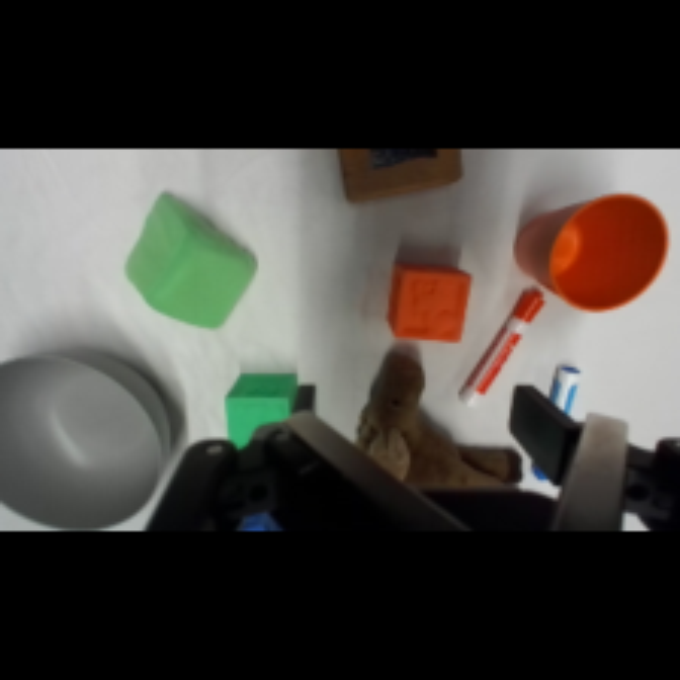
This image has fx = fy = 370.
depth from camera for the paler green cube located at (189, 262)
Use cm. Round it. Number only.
29
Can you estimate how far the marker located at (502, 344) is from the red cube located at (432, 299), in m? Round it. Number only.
0.10
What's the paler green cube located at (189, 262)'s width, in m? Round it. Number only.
0.09
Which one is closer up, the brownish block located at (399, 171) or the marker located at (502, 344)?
brownish block
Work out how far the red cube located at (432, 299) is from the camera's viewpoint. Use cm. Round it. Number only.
29
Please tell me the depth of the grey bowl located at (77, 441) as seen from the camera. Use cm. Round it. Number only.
39
